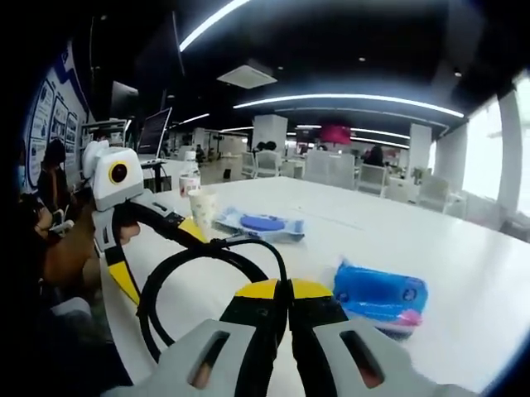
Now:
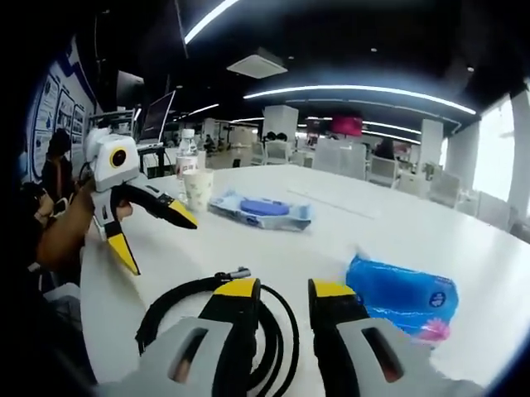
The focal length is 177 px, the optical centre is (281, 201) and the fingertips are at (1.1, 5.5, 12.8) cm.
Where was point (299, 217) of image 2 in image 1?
[294, 231]
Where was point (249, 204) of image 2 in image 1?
[249, 220]
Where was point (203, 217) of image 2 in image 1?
[208, 233]
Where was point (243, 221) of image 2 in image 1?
[244, 236]
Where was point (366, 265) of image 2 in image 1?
[349, 270]
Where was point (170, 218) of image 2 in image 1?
[180, 240]
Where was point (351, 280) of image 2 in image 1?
[339, 282]
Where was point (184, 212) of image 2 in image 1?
[195, 234]
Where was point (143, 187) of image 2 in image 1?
[149, 205]
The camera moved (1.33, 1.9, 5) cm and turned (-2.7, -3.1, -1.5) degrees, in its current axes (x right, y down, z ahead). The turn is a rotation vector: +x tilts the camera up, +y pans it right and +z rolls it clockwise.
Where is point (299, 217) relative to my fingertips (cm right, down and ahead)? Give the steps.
In image 1: (294, 231)
Lens distortion: small
With the camera's turn undone = (294, 231) rotated by (2.7, 3.1, 1.5) degrees = (303, 223)
Parallax in y = 223 - 217 = 6 px, too small to triangulate
Estimated depth ≈ 34.3 cm
Right of the camera ≈ 3.3 cm
Down from the camera ≈ 3.0 cm
From the fingertips = (right, down, depth) - fingertips = (3.3, 3.0, 34.3) - (1.1, 5.5, 12.8) = (2.2, -2.5, 21.5) cm
Between the fingers? no
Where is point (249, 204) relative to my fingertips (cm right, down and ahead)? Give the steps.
In image 1: (249, 220)
Lens distortion: too large to triangulate
Estimated depth ≈ 37.7 cm
Right of the camera ≈ -7.0 cm
Down from the camera ≈ 0.6 cm
From the fingertips = (right, down, depth) - fingertips = (-7.0, 0.6, 37.7) - (1.1, 5.5, 12.8) = (-8.1, -4.9, 24.9) cm
Between the fingers? no
